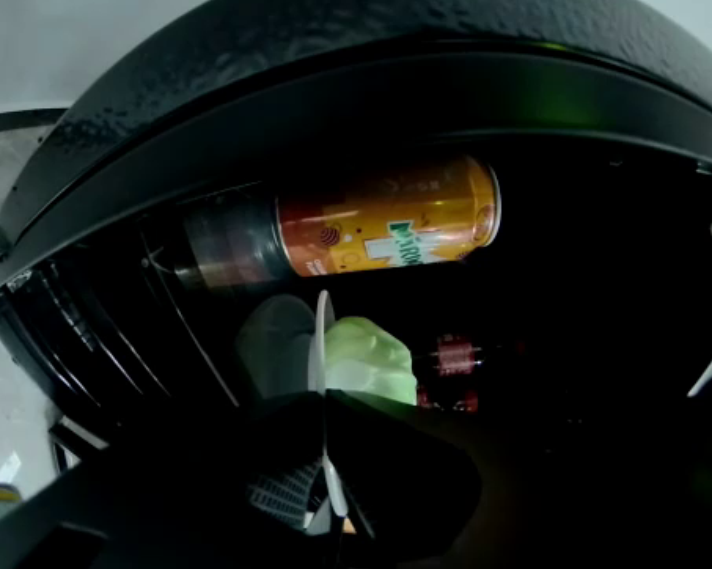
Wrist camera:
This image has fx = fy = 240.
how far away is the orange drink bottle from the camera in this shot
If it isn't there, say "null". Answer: About 127 mm.
